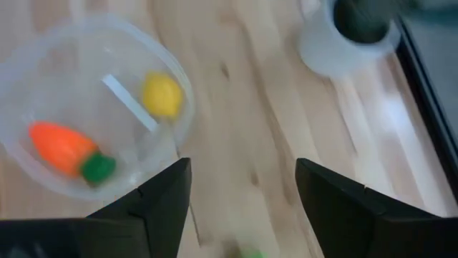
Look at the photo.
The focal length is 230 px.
Viewed from the camera, which direction does the yellow lemon move if it trades places with the orange carrot: left or right?

left

If you removed whichever of the orange carrot or the yellow lemon is further left in the image, which would remain?

the yellow lemon

